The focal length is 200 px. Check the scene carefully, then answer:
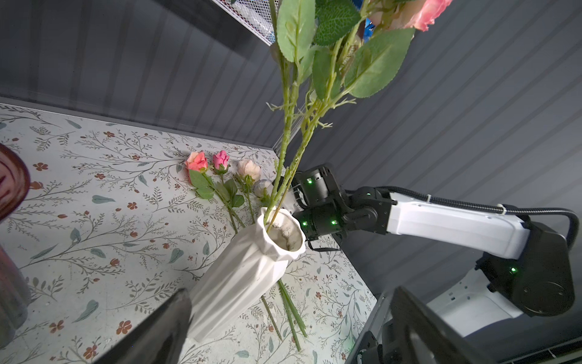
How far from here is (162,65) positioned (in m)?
0.51

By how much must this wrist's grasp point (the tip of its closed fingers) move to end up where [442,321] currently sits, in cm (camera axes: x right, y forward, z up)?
(5.4, -2.2, 0.5)

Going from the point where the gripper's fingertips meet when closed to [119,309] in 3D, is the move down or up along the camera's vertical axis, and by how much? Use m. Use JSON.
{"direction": "down", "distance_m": 0.119}

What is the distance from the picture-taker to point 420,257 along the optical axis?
676 millimetres

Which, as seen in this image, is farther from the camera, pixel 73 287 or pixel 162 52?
pixel 162 52

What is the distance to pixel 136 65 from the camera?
0.48 m

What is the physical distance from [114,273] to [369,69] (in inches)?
16.74

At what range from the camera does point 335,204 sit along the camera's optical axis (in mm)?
376

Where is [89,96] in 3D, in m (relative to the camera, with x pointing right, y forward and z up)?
(-0.468, 0.473, 0.188)

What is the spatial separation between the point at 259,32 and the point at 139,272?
49.9cm

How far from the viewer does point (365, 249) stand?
0.79 m

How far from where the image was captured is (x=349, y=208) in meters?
0.36

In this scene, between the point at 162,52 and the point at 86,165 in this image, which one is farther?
the point at 162,52

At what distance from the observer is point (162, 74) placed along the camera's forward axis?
20.60 inches

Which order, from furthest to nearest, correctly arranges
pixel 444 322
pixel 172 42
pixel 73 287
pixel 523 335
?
1. pixel 523 335
2. pixel 172 42
3. pixel 73 287
4. pixel 444 322

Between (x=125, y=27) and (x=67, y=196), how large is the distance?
1.097 ft

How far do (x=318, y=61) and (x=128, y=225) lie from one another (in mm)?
413

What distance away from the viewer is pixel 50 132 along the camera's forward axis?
0.39 metres

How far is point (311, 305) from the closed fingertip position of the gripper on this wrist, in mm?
484

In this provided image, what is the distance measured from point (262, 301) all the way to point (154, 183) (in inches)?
13.44

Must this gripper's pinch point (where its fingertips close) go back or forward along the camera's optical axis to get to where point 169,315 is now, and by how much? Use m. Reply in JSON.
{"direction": "back", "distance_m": 0.017}

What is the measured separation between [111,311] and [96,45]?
47.6cm

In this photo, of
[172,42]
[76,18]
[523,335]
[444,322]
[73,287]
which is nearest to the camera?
[444,322]

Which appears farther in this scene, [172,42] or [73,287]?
[172,42]

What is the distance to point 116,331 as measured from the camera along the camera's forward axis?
276 mm

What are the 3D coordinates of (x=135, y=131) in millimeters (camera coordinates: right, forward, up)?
(-401, 524, 123)

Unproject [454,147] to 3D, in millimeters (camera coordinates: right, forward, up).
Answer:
(498, 622, 101)
